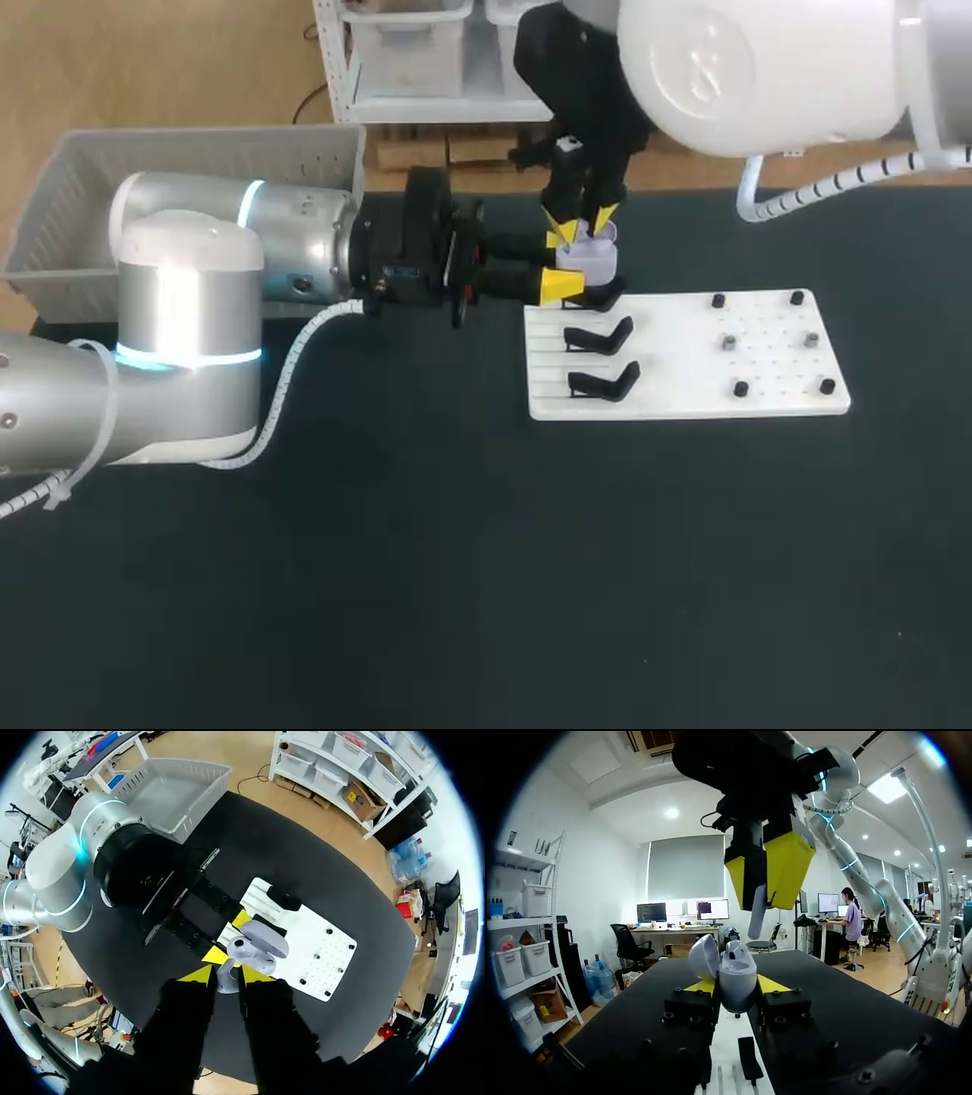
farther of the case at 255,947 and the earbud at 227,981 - The case.
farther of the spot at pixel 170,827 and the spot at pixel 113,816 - The spot at pixel 170,827.
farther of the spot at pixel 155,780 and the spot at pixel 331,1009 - The spot at pixel 155,780.
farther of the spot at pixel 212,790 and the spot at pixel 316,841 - The spot at pixel 316,841.
